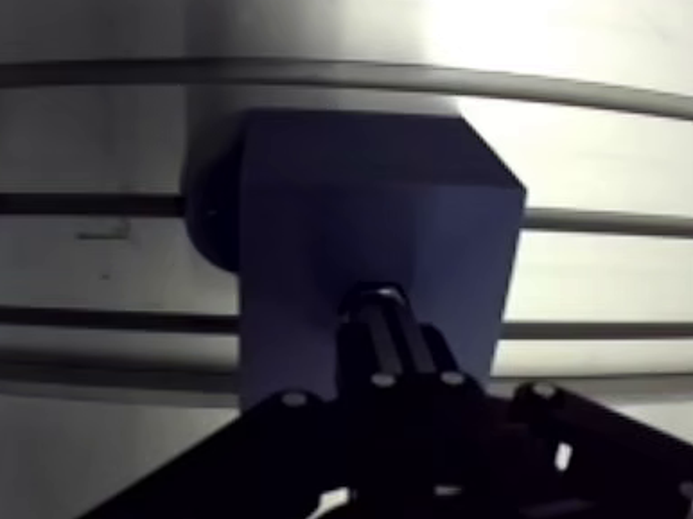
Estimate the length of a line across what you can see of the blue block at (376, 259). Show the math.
Real span ≈ 7.2 cm
Edges: (241, 259), (512, 259)
Span in the image = 512 - 241 = 271 px
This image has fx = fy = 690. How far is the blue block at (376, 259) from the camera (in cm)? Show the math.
Distance = focal length * real span / span in the image = 690 * 7.2 / 271 = 18.3 cm
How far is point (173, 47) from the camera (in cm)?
22.1
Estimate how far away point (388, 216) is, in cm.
17.3
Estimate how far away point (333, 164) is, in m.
0.181
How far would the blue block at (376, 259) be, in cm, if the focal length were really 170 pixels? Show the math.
Distance = focal length * real span / span in the image = 170 * 7.2 / 271 = 4.5 cm
